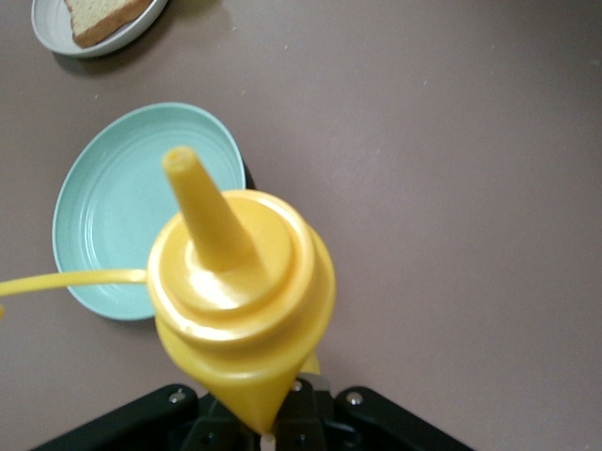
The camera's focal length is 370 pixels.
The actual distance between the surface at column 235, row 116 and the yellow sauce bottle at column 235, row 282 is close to 30 centimetres.
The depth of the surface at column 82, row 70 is 43 centimetres.
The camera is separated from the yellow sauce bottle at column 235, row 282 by 7 centimetres.
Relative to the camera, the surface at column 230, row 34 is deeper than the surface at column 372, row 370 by 12 centimetres.
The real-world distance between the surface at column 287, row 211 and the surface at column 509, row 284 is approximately 22 centimetres.
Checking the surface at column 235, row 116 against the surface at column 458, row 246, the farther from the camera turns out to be the surface at column 235, row 116.
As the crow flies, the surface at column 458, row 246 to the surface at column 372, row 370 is 11 centimetres.
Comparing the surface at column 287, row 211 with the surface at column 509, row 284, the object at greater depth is the surface at column 509, row 284.
